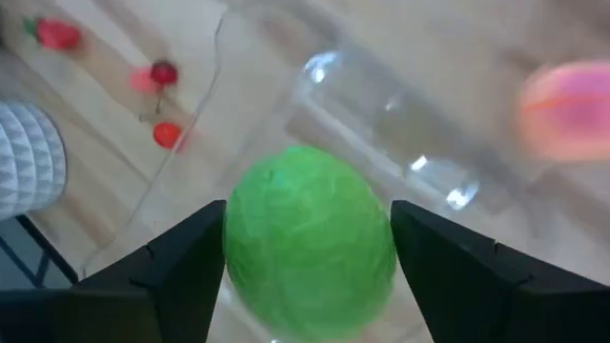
Suppose I flip the picture like a mirror. Where does the red cherry located at (163,69) land relative to the strawberry located at (55,33): right or left? left
Which side edge of the frame is the strawberry located at (55,33) farthest from: left or right? right
